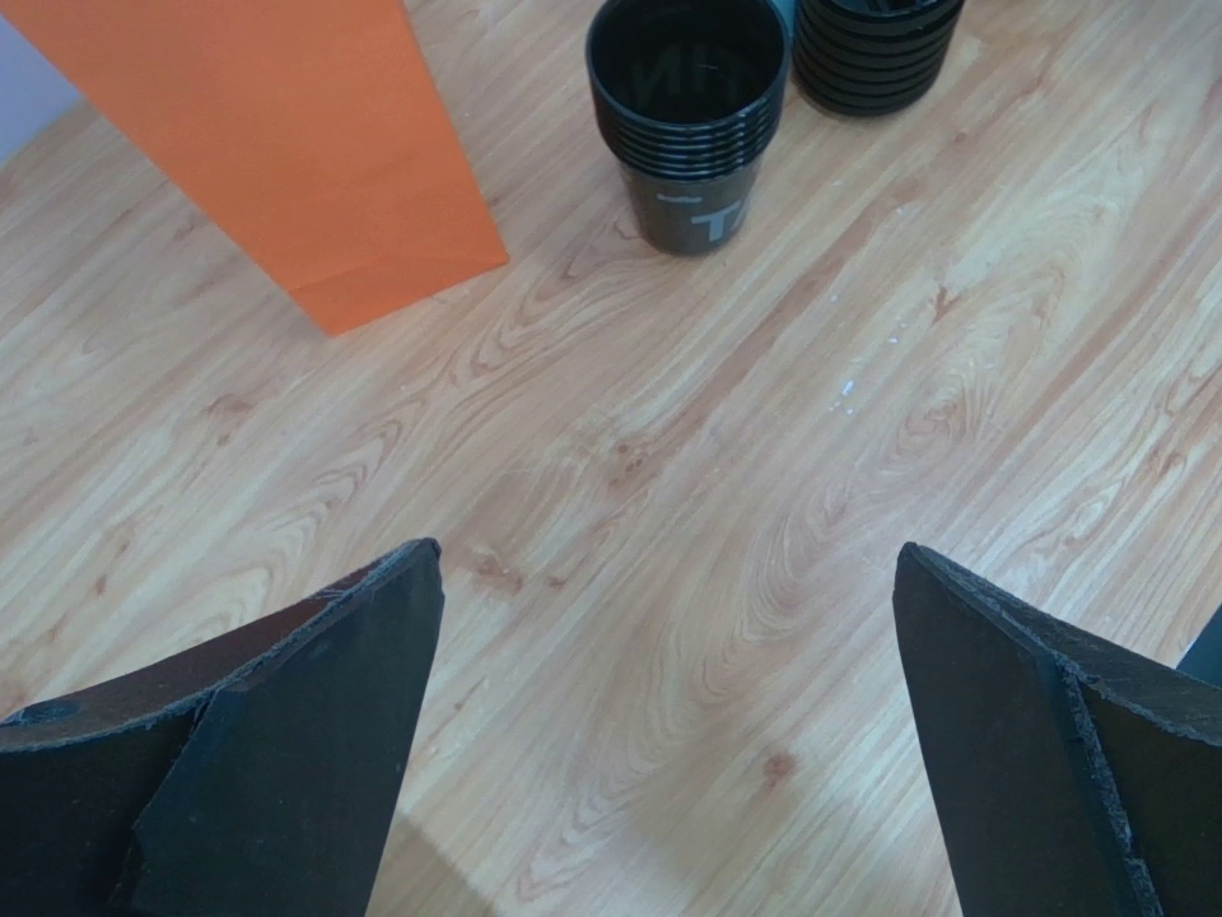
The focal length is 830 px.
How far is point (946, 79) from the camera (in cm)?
50.3
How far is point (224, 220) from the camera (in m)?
0.36
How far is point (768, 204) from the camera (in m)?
0.48
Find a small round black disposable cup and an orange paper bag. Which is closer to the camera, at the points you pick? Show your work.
Small round black disposable cup: at (689, 59), depth: about 41.1 cm
Orange paper bag: at (270, 93), depth: about 31.3 cm
Compare the depths: 31.3 < 41.1
Closer to the camera: orange paper bag
